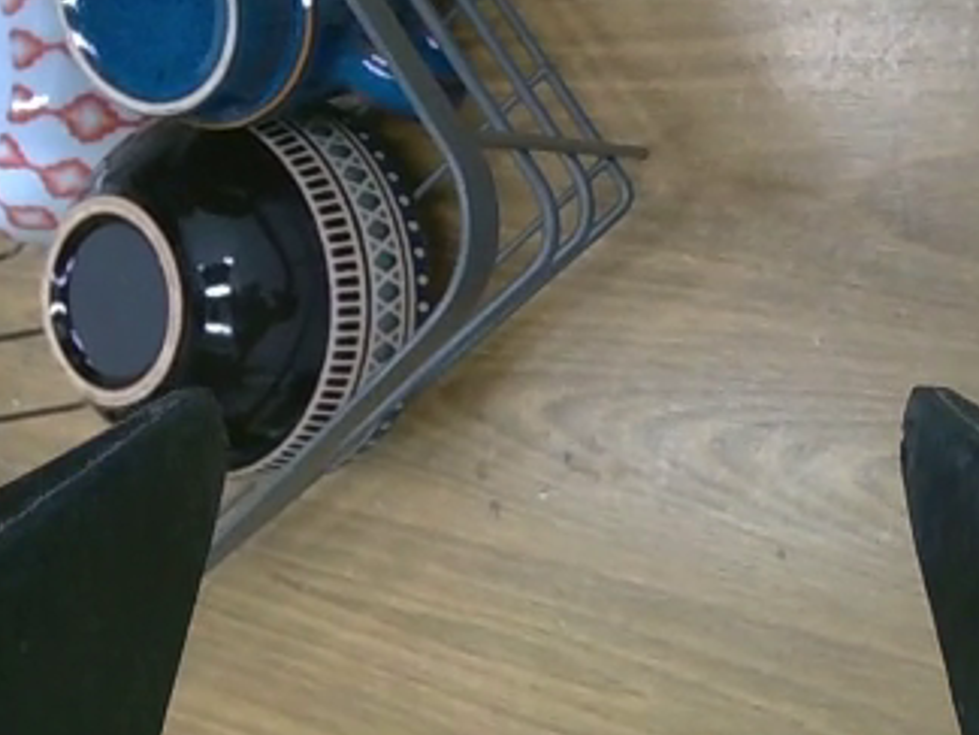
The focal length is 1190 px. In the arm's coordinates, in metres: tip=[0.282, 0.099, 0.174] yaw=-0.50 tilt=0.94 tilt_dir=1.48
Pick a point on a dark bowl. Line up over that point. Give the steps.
Dark bowl: at (206, 270)
Going straight down, the gripper lands at: (893, 318)
Error right in the image: about -0.146 m
Error up in the image: about 0.013 m
Image right, in the arm's axes = (cos(yaw), sin(yaw)) = (cos(-0.50), sin(-0.50)) = (0.878, -0.479)
Image up, in the arm's axes = (-sin(yaw), cos(yaw)) = (0.479, 0.878)
Move = error right * image right + error up * image up = -0.146 * (0.878, -0.479) + 0.013 * (0.479, 0.878) = (-0.122, 0.081) m
Target = tip + move = (0.282, 0.099) + (-0.122, 0.081) = (0.160, 0.180) m
Distance to move = sqrt((-0.122)^2 + 0.081^2) = 0.146 m
Already lined up (within 0.02 m)? 0.146 >= 0.02, so no
